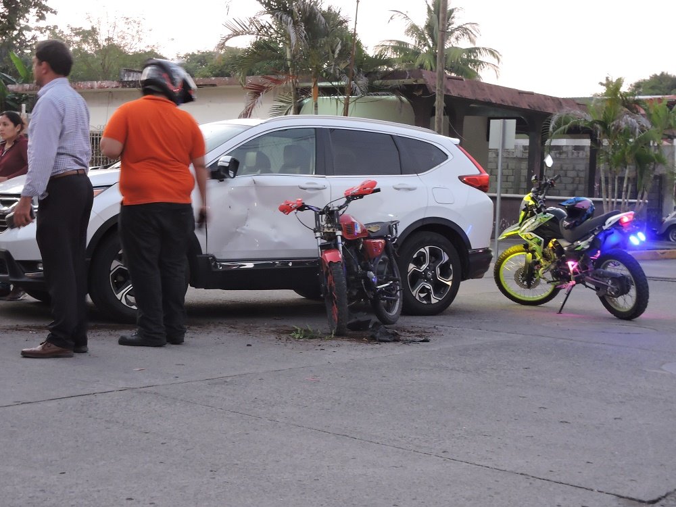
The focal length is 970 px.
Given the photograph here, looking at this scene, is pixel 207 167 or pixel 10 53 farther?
pixel 10 53

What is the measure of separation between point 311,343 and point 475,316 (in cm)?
272

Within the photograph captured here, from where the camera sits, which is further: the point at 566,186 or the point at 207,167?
the point at 566,186

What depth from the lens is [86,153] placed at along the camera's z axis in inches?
249

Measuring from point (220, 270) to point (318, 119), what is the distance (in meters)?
1.78

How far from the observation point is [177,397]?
5266mm

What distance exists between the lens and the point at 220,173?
25.9 ft

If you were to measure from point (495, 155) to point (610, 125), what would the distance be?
37.0ft

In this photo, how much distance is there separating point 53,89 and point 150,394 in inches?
84.7

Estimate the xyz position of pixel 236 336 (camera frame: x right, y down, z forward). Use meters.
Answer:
(-0.79, 0.65, 7.52)

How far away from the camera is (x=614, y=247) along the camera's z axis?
9.71 metres

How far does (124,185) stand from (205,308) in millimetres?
2854

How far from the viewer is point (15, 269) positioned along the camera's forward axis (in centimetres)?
753

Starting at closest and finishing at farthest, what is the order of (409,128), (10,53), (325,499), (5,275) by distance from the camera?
(325,499) → (5,275) → (409,128) → (10,53)

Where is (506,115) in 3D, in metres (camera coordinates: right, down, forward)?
(4.65, -3.81, 26.73)

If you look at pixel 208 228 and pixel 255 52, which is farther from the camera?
pixel 255 52

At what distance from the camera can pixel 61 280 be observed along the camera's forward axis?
244 inches

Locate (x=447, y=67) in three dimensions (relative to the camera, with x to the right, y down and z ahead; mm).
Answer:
(5531, -9400, 49094)

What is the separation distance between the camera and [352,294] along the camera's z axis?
802cm

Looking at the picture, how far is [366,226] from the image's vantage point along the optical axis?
830 centimetres

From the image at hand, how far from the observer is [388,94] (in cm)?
2153

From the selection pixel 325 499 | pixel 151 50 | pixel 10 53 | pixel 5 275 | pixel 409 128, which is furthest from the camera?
pixel 151 50

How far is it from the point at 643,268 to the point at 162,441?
14.6 meters
